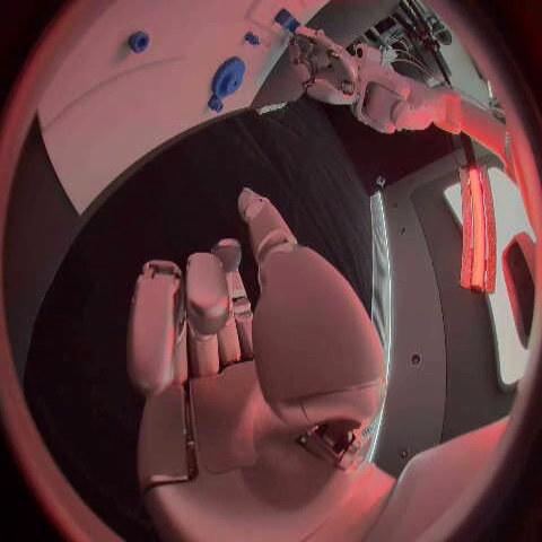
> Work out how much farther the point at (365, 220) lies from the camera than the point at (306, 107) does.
1.2 ft.
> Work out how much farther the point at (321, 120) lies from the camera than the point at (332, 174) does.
0.8 ft.
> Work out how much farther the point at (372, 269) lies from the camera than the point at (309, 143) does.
1.5 ft.
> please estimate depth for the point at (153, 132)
0.5 ft.
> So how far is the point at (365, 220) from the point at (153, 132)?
7.7 ft.
